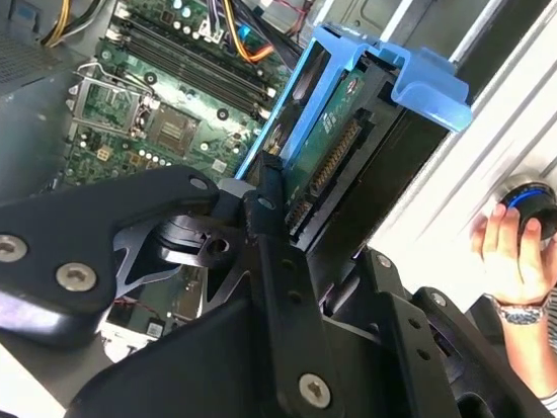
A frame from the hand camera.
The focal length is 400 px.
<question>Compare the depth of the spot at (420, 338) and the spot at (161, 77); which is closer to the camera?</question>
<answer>That's the spot at (420, 338).</answer>
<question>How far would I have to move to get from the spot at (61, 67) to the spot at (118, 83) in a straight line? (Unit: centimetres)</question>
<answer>Somewhere around 5.4 centimeters.</answer>
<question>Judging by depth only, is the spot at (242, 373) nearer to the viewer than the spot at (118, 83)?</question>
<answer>yes</answer>
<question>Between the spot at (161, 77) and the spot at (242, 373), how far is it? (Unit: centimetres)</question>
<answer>Just about 36.2 centimeters.</answer>
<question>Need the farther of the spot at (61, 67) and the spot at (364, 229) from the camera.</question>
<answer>The spot at (61, 67) is the farther one.</answer>
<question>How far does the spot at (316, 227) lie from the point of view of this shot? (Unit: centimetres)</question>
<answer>12.1 centimeters from the camera.</answer>
